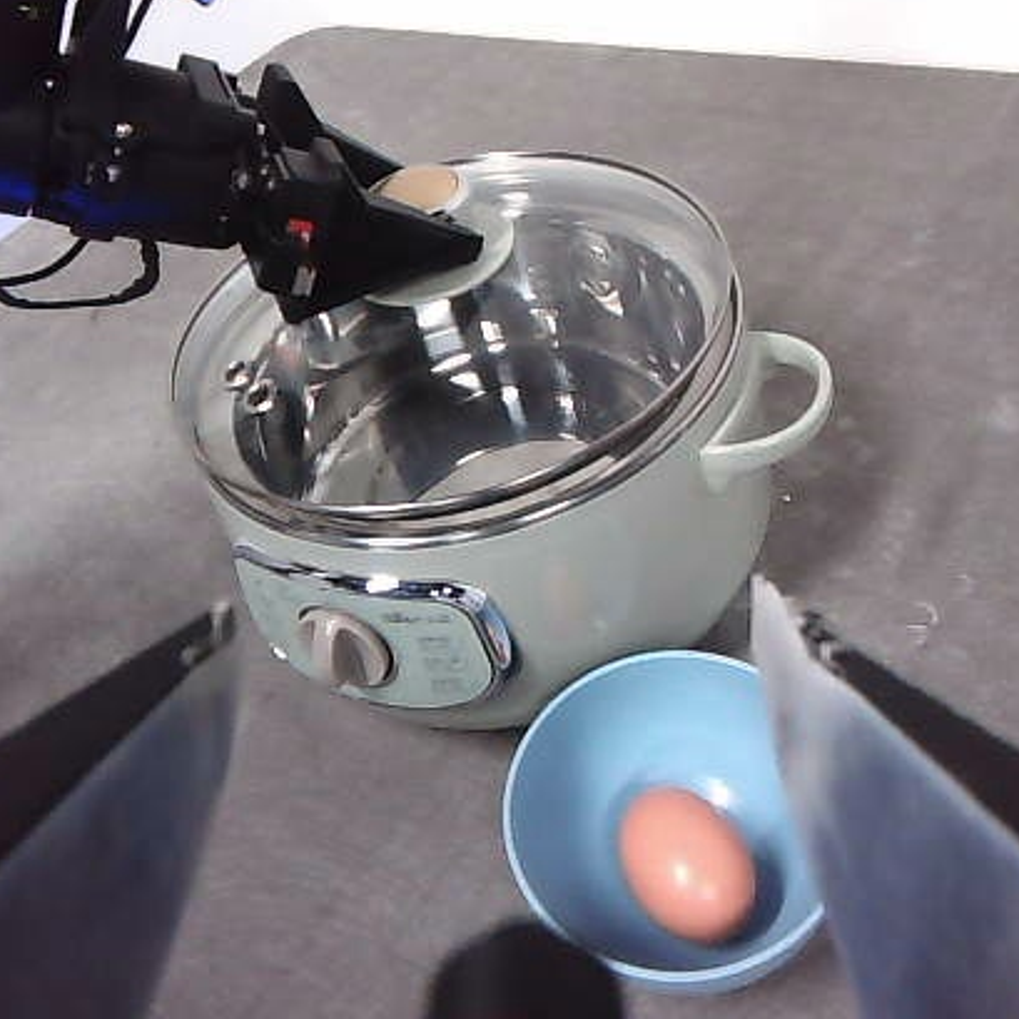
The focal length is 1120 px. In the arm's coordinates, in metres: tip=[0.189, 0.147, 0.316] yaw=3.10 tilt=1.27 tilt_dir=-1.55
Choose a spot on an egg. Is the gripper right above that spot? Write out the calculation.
Egg: pixel (686, 860)
Going straight down, the gripper lands: below the image
Error right in the image ≈ 0.019 m
Error up in the image ≈ 0.119 m
Image right, in the arm's axes = (cos(yaw), sin(yaw)) = (cos(3.10), sin(3.10)) = (-0.999, 0.042)
Image up, in the arm's axes = (-sin(yaw), cos(yaw)) = (-0.042, -0.999)
Move = error right × image right + error up × image up = 0.019 × (-0.999, 0.042) + 0.119 × (-0.042, -0.999) = (-0.024, -0.118) m
New position = tip + move = (0.189, 0.147) + (-0.024, -0.118) = (0.165, 0.029) m
Distance to move = √((-0.024)² + (-0.118)²) = 0.120 m
Lined up (within 0.02 m)? 0.120 ≥ 0.02, so no
